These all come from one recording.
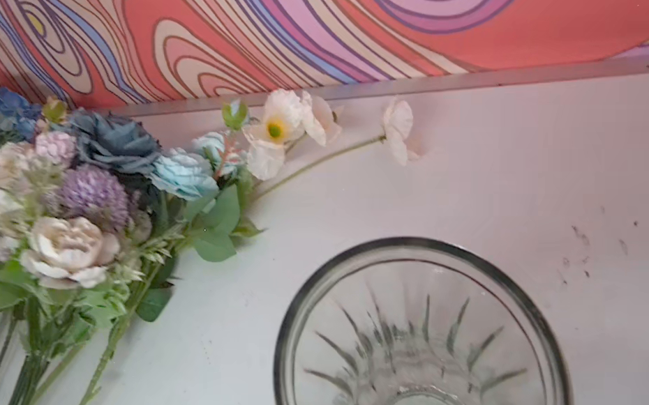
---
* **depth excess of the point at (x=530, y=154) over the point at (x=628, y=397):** 0.10 metres
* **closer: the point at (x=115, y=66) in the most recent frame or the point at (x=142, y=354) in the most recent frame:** the point at (x=142, y=354) in the most recent frame
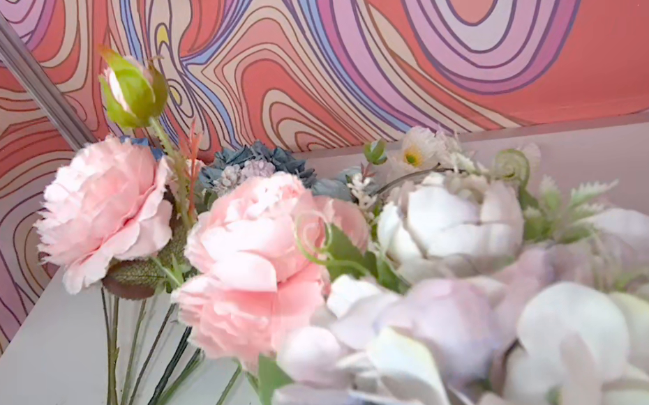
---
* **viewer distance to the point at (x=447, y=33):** 0.61 metres
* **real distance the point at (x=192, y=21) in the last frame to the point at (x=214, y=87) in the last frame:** 0.11 metres
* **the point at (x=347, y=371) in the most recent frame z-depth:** 0.12 metres
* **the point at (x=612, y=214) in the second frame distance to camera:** 0.17 metres
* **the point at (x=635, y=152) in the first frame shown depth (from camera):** 0.44 metres
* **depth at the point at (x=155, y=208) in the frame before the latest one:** 0.42 metres
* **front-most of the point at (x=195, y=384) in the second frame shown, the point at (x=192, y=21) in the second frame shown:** the point at (x=195, y=384) in the second frame shown
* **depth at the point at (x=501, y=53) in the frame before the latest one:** 0.52 metres
